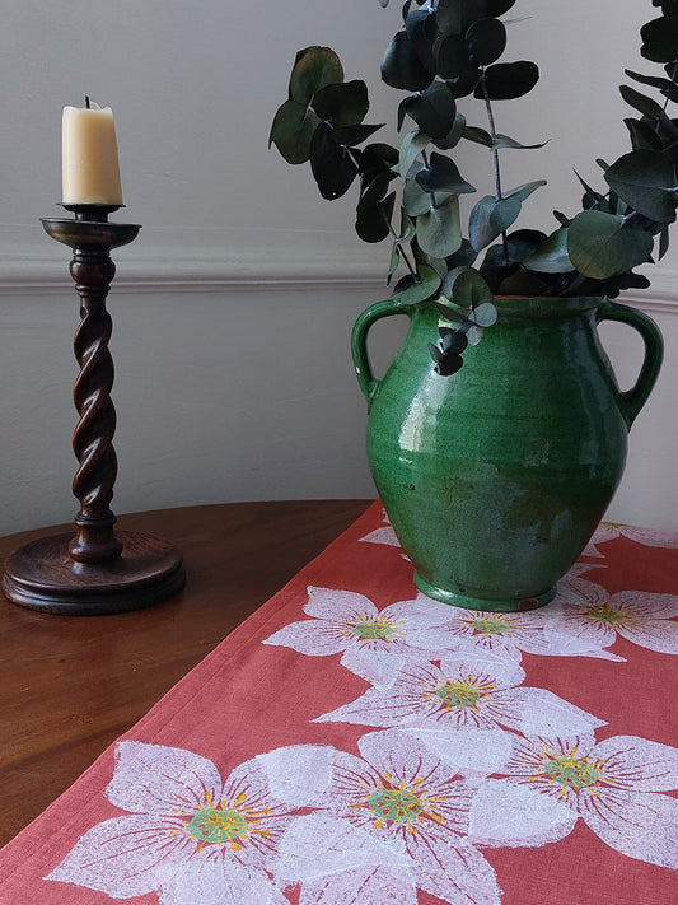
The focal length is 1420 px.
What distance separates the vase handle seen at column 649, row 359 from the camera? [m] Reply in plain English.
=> The camera is separated from the vase handle seen at column 649, row 359 by 1.30 meters.
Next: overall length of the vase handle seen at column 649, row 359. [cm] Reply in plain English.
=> The longest measurement of the vase handle seen at column 649, row 359 is around 11 centimeters.
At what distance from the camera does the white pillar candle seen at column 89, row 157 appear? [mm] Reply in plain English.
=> In this image, the depth of the white pillar candle seen at column 89, row 157 is roughly 1233 millimeters.
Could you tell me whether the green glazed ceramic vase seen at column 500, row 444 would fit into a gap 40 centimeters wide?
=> Yep
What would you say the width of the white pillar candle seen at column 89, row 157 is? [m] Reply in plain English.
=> The width of the white pillar candle seen at column 89, row 157 is 0.05 meters.
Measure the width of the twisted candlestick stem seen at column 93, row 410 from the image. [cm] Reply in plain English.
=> The twisted candlestick stem seen at column 93, row 410 has a width of 3 centimeters.
